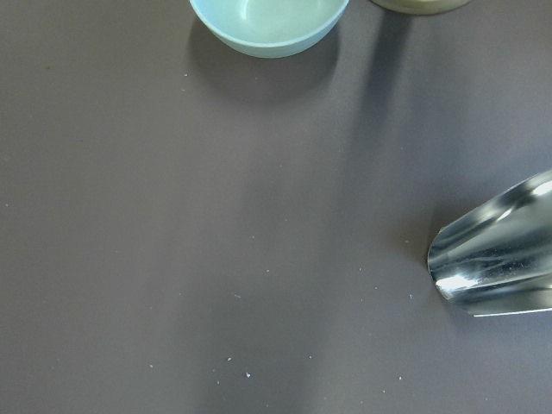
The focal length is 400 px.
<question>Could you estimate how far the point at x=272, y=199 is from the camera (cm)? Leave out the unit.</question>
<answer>33.6</answer>
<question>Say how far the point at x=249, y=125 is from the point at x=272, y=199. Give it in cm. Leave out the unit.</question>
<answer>6.9</answer>
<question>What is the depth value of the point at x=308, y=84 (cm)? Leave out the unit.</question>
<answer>34.9</answer>
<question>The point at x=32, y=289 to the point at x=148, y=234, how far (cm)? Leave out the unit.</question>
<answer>11.1</answer>
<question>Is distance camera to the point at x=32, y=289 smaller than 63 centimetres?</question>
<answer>Yes</answer>
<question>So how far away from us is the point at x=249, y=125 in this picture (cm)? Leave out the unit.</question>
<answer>34.8</answer>
